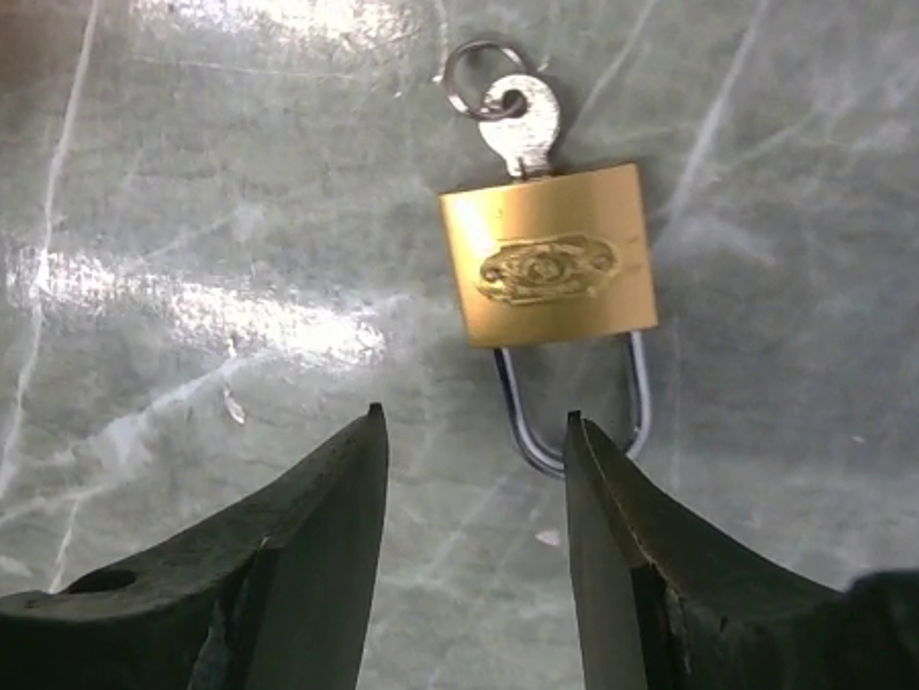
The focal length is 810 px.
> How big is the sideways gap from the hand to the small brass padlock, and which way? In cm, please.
1.4 cm right
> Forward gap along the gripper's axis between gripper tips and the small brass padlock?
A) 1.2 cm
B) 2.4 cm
B)
